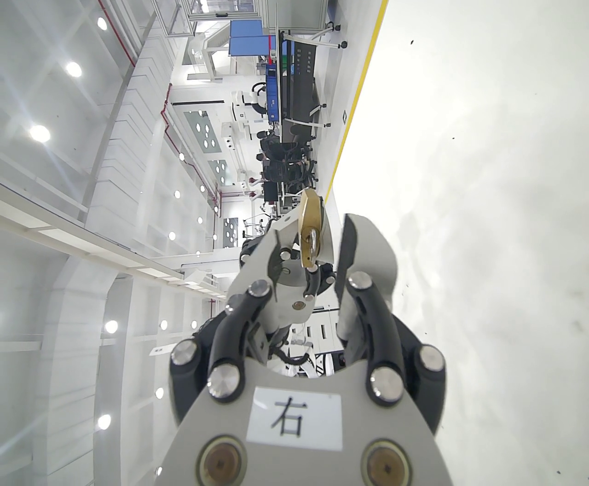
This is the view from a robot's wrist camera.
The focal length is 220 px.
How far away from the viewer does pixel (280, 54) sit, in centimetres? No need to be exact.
approximately 245 centimetres

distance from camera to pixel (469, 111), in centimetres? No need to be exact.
approximately 19 centimetres

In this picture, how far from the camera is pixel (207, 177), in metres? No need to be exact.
approximately 6.88 metres

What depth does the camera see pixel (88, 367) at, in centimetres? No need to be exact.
approximately 275 centimetres

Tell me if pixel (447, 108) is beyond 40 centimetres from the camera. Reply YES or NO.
NO

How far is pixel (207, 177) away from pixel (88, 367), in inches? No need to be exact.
approximately 214 inches

